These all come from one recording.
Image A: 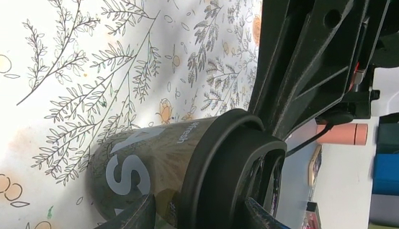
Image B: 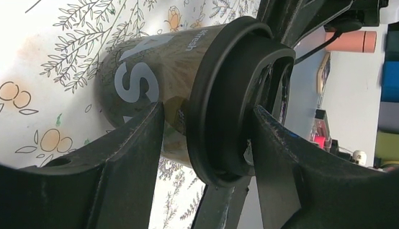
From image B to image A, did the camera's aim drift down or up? up
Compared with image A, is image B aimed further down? yes
